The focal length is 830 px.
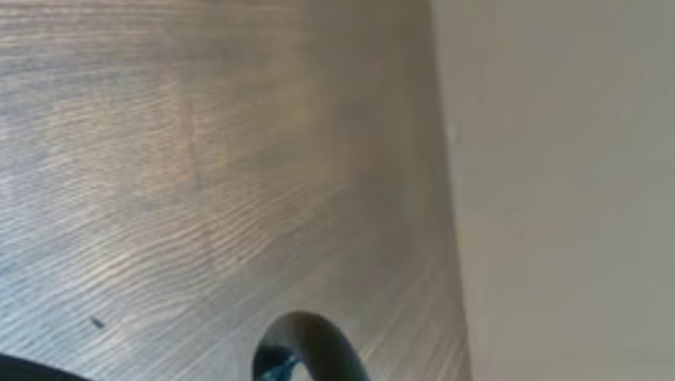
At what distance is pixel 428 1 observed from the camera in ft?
2.615

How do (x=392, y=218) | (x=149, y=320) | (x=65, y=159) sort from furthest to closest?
(x=392, y=218)
(x=149, y=320)
(x=65, y=159)

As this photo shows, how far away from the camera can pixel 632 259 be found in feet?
2.648

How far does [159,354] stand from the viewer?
13.72 inches

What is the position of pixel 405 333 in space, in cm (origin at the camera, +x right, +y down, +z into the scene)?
(5.6, 11.8, 67.1)

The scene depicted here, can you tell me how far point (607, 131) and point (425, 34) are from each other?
196 millimetres

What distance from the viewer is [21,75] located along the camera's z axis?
0.289m

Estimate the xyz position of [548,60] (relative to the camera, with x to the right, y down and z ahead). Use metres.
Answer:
(0.200, -0.122, 0.789)

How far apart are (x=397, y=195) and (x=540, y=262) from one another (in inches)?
9.37

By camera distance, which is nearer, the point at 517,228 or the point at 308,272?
the point at 308,272

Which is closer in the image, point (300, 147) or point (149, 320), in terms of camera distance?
point (149, 320)

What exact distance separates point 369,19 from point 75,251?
378 millimetres

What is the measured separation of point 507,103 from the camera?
0.811 metres

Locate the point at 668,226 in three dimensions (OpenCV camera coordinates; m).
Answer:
(0.322, 0.035, 0.788)

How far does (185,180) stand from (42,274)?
102mm

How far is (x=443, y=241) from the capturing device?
80.4 cm

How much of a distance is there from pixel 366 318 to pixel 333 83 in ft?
0.543

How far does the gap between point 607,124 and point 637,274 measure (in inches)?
6.09

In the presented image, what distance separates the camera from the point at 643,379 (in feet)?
2.732

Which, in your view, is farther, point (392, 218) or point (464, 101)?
point (464, 101)

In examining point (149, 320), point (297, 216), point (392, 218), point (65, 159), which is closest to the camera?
point (65, 159)

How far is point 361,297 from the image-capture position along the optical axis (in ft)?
1.898

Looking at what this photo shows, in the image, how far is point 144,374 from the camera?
1.108ft
